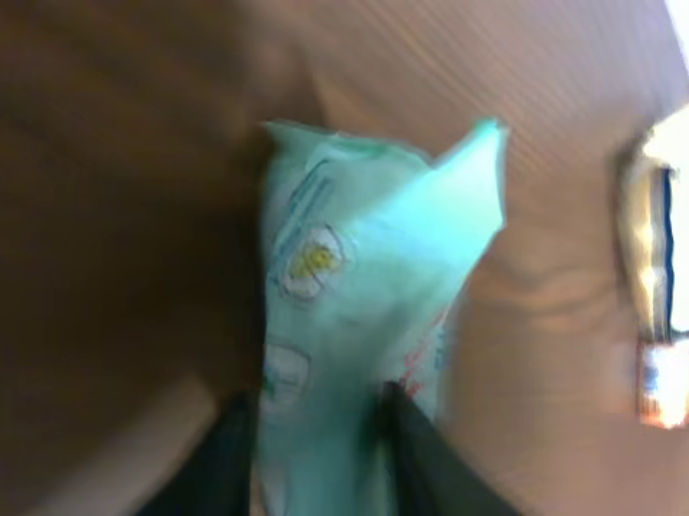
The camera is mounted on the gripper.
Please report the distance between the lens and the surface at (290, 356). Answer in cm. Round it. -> 9 centimeters.
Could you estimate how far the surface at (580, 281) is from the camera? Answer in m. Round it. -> 0.32 meters.
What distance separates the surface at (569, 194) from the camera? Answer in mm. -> 301 millimeters.
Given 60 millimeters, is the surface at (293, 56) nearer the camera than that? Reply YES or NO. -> NO.
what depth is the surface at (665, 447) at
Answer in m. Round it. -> 0.54 meters.
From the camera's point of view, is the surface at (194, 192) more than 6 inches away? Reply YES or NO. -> NO.
